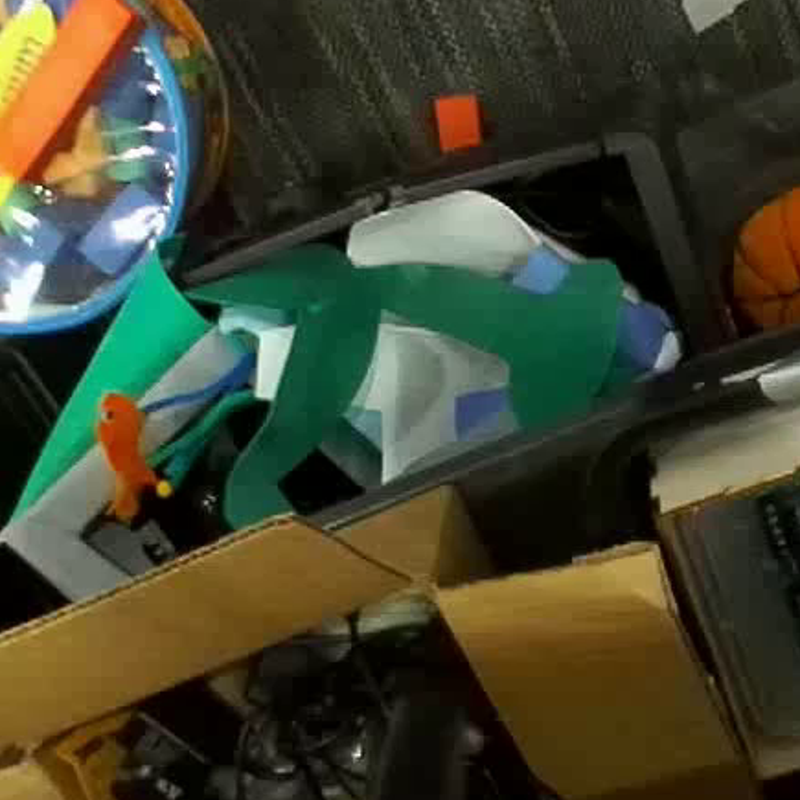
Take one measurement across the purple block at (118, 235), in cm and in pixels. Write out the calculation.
Physical size ≈ 7.0 cm
Endpoints: (94, 264), (153, 196)
Size in the image = √((153 - 94)² + (264 - 196)²) = 90 px
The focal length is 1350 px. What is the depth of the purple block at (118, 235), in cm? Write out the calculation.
Distance = focal length · physical size / size in the image = 1350 · 7.0 / 90 = 105.0 cm
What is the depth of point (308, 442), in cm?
88.7
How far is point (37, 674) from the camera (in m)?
0.521
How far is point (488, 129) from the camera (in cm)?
124.4
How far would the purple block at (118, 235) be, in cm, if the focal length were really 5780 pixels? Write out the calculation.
Distance = focal length · physical size / size in the image = 5780 · 7.0 / 90 = 449.6 cm
